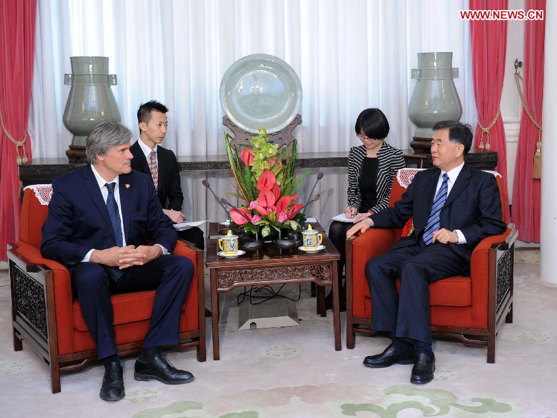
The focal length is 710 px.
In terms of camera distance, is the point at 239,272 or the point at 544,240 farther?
the point at 544,240

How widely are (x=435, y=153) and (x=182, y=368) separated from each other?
5.02 feet

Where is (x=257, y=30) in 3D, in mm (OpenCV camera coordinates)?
(-141, -1218, 4859)

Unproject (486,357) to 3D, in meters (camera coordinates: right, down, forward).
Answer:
(0.94, 0.67, 3.23)

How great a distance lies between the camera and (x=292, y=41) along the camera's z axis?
4.90m

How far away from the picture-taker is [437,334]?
3248 mm

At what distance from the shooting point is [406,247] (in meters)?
3.44

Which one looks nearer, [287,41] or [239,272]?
[239,272]

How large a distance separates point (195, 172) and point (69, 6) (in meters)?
1.37

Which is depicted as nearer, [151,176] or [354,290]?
[354,290]

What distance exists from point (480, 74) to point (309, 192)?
146 cm

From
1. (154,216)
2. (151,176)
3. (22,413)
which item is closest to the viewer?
(22,413)

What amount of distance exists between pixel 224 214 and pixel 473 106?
6.41 ft

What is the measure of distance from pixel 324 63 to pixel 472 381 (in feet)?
8.80

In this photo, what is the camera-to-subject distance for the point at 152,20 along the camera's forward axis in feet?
15.6

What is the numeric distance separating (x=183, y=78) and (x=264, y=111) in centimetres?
65

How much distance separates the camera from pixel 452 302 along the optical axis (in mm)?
3157

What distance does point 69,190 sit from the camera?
311 centimetres

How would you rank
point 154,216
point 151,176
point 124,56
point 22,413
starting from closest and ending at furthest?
point 22,413
point 154,216
point 151,176
point 124,56

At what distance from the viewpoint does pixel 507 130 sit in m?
5.25

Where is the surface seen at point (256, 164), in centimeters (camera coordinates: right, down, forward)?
(-11, -21, 341)

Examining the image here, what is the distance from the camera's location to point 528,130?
16.9 feet

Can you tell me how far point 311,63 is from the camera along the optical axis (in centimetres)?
495
